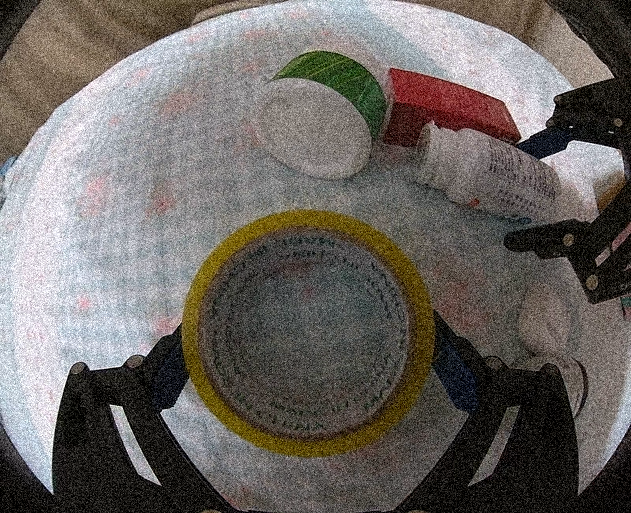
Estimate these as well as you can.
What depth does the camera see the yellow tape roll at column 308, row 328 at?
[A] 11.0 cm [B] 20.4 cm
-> [A]
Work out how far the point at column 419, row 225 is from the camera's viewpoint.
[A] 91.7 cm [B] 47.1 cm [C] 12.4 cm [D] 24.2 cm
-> [C]
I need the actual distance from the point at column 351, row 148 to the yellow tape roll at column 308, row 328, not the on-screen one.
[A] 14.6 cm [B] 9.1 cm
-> [B]
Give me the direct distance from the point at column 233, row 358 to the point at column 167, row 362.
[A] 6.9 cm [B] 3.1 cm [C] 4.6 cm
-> [B]
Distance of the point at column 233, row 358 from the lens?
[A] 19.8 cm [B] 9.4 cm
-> [B]
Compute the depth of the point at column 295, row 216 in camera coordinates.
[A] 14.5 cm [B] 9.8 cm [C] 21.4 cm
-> [B]
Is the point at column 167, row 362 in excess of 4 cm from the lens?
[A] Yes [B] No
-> [A]
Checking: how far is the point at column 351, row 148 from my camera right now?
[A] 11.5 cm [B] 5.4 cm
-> [A]
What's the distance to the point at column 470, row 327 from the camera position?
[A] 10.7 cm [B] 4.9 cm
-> [A]
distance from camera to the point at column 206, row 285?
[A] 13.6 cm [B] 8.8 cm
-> [B]
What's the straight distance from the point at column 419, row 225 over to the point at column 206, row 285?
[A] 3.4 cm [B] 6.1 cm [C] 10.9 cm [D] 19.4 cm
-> [C]
